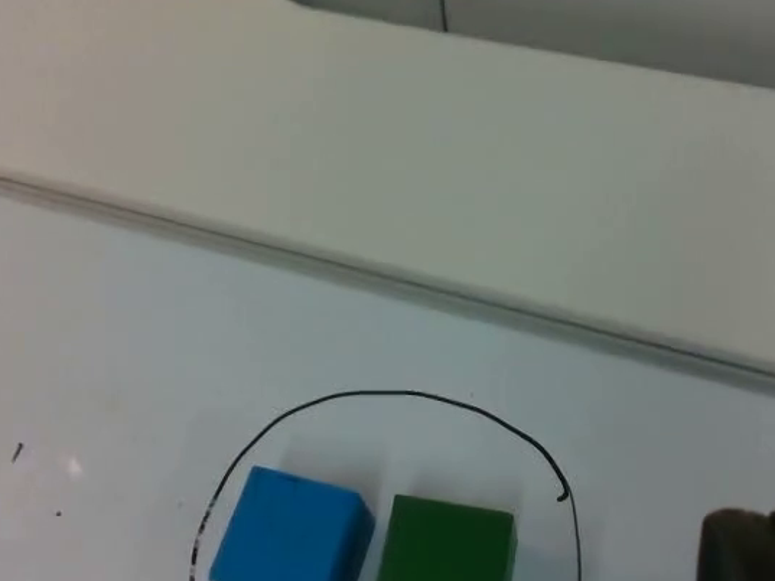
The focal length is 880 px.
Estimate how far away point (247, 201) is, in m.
0.500
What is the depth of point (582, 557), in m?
0.390
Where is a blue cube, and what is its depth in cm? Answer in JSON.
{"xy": [295, 542], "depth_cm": 35.6}
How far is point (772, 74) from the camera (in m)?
0.529
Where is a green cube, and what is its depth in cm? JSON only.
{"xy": [449, 552], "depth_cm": 34.6}
